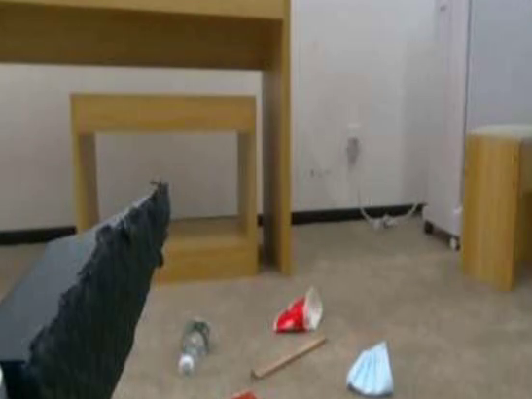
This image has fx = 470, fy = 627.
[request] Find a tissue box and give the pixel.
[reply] I don't see a tissue box.
